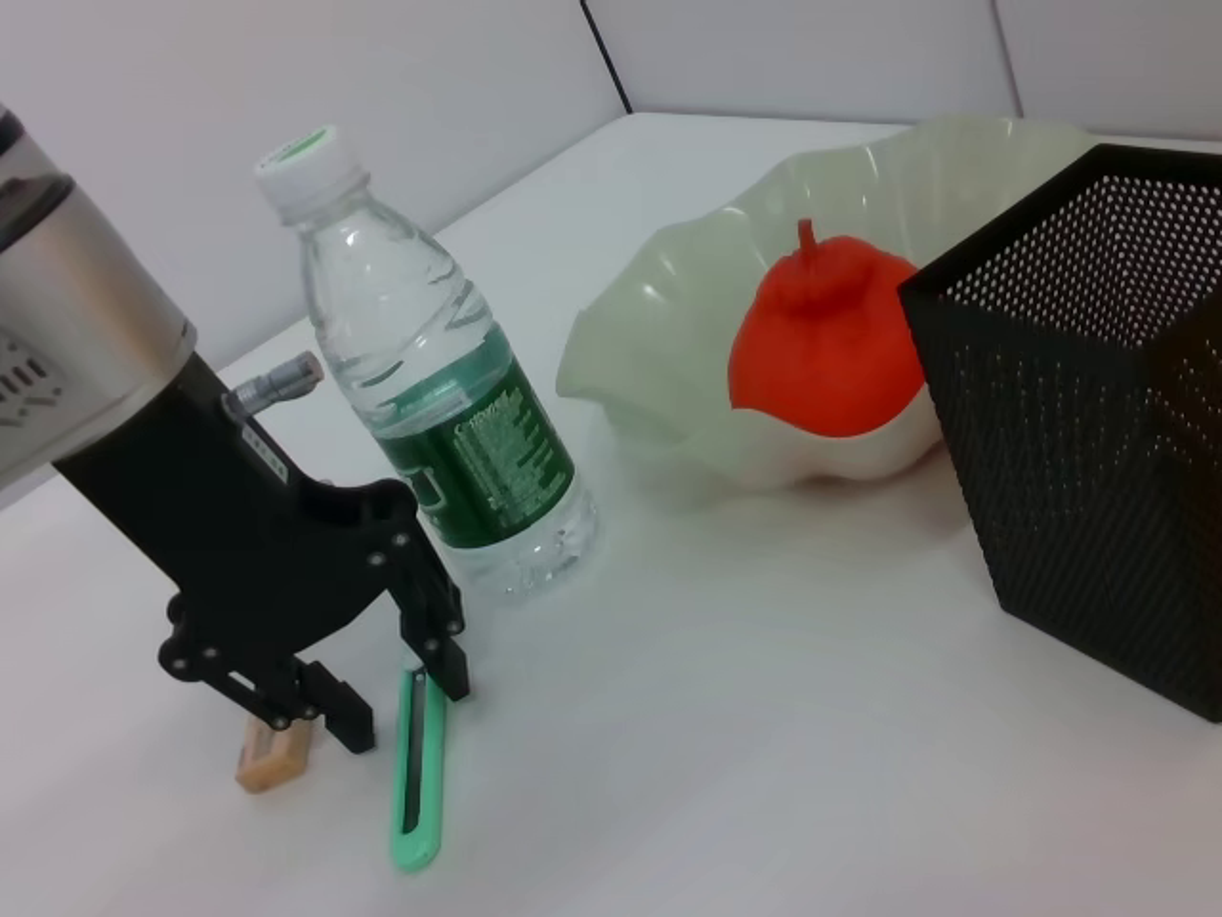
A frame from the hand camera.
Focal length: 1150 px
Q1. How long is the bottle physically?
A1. I'd put the bottle at 177 mm.

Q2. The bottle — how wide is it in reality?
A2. I'd put it at 57 mm.

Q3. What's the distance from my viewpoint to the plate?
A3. The camera is 484 mm from the plate.

